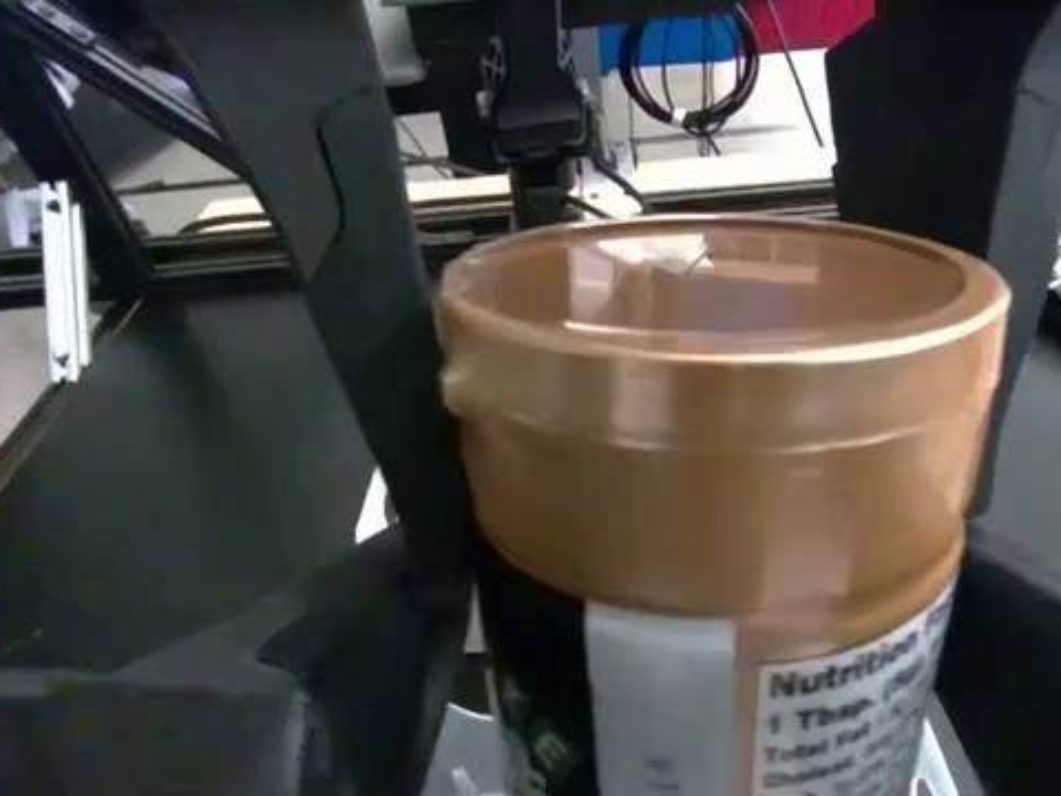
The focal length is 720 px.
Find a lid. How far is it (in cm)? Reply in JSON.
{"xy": [807, 354], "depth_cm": 5.7}
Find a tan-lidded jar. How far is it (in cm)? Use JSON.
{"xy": [723, 372], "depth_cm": 5.6}
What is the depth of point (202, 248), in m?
0.645
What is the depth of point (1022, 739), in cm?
7.6
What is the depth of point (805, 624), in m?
0.068
